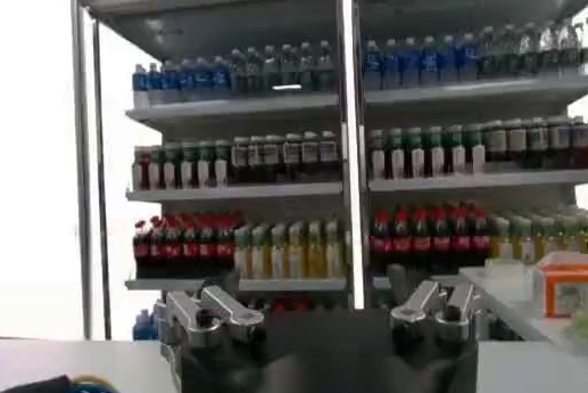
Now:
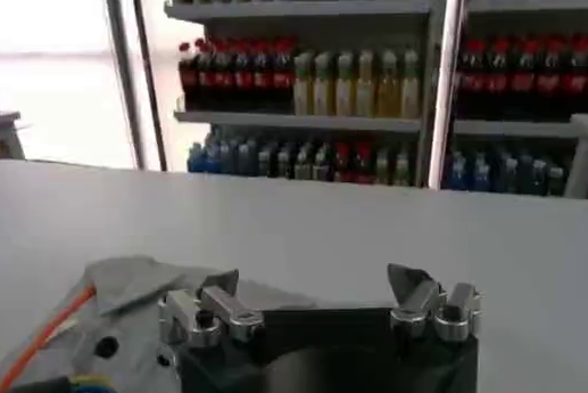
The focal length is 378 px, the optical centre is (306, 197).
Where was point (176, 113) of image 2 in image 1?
[127, 282]
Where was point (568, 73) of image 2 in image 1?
[455, 235]
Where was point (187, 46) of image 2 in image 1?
[142, 223]
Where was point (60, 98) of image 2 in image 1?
[15, 270]
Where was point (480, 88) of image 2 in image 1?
[389, 249]
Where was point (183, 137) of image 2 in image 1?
[131, 304]
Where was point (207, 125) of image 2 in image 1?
[157, 293]
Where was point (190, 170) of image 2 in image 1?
[135, 337]
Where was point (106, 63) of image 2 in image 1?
[67, 236]
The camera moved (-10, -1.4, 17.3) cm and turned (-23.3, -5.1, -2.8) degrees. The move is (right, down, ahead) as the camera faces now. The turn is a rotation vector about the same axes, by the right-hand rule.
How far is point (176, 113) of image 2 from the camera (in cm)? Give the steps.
Same point in image 1: (127, 282)
Lens distortion: small
With the camera's turn undone = (127, 282) rotated by (23.3, 5.1, 2.8) degrees = (167, 118)
Shift in x = 167 - 176 = -9 px, too small to triangulate
Depth ≈ 140.2 cm
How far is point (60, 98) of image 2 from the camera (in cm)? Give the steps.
Same point in image 1: (15, 270)
Lens distortion: small
With the camera's turn undone = (15, 270) rotated by (23.3, 5.1, 2.8) degrees = (63, 101)
Shift in x = 63 - 60 = 3 px, too small to triangulate
Depth ≈ 228.5 cm
